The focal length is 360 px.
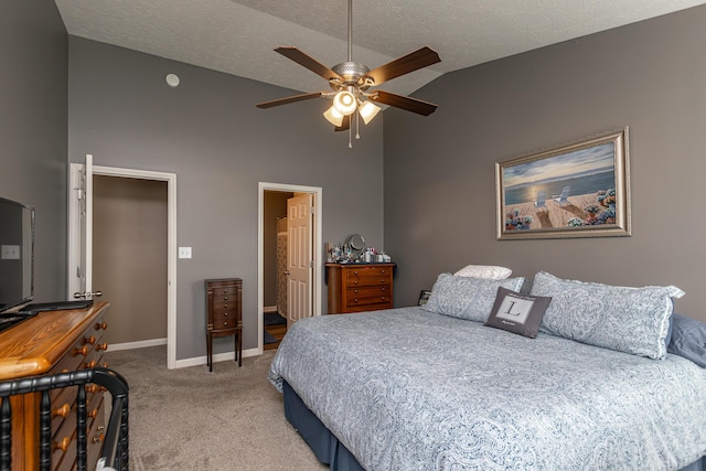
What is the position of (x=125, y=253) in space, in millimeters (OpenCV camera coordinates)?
(-2865, 222, 4504)

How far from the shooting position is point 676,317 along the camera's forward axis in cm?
205

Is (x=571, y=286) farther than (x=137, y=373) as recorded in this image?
No

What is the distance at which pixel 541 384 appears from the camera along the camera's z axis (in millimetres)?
1459

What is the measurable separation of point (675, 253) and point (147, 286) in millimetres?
5289

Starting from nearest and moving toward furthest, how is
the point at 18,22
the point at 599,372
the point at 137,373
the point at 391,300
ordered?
the point at 599,372 → the point at 18,22 → the point at 137,373 → the point at 391,300

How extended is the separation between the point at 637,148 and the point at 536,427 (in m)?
2.23

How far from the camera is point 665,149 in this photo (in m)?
2.34

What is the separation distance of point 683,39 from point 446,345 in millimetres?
2444

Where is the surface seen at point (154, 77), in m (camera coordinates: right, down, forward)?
(-2.09, -1.67, 3.79)

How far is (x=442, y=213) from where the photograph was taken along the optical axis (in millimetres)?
4090

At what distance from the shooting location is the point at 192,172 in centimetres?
396

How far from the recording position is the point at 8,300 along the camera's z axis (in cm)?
145

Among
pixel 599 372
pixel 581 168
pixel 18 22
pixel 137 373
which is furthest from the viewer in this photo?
pixel 137 373

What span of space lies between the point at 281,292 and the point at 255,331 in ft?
7.27

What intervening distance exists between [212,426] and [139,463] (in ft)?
1.67

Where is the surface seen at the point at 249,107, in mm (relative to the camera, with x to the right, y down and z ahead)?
(-1236, -1534, 4293)

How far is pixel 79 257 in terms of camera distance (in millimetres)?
3104

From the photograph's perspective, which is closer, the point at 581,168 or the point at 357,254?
the point at 581,168

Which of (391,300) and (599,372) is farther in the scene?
(391,300)

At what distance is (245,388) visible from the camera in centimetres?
325

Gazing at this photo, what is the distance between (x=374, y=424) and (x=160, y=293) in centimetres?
411

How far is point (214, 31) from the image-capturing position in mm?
3277
